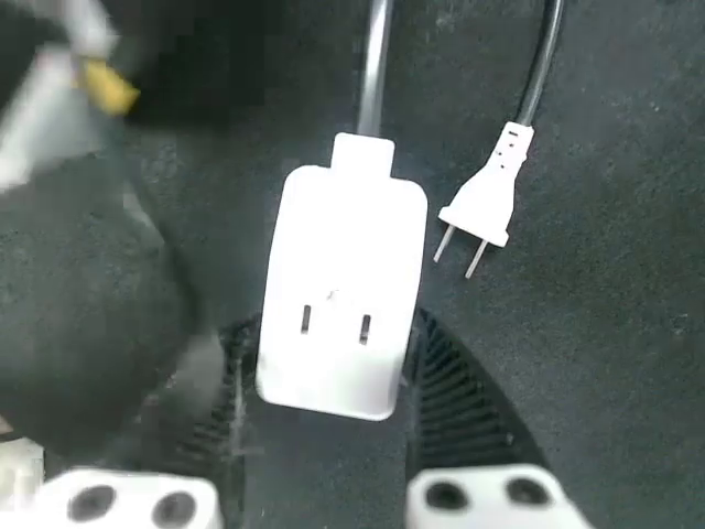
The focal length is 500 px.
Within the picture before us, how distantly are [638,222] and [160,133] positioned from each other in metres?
0.170

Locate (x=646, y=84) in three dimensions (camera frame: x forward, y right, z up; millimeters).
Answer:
(160, 96, 55)

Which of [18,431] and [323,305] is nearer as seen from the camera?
[323,305]

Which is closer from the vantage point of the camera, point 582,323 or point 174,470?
point 174,470

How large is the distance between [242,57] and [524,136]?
0.095 m

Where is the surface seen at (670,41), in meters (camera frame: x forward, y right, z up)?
(0.155, 0.100, 0.067)

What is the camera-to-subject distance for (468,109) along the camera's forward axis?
165mm

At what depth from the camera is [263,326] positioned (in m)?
0.122

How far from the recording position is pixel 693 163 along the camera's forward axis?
6.64 inches

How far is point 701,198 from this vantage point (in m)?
0.173

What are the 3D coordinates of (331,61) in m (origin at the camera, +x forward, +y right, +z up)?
(0.162, -0.005, 0.063)

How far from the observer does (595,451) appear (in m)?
0.218

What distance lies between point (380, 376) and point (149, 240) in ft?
0.367

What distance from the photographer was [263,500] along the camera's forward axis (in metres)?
0.238

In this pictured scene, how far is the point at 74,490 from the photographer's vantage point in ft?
0.242

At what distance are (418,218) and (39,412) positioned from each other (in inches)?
7.72

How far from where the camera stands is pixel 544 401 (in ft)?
0.686

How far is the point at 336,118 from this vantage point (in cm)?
16.8

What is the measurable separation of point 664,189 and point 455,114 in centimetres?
7.7

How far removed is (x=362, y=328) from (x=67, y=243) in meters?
0.131

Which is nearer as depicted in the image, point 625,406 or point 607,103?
point 607,103

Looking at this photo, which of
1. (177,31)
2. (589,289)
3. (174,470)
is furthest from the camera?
(589,289)

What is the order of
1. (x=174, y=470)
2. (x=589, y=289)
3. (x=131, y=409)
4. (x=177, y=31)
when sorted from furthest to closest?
(x=131, y=409), (x=589, y=289), (x=177, y=31), (x=174, y=470)
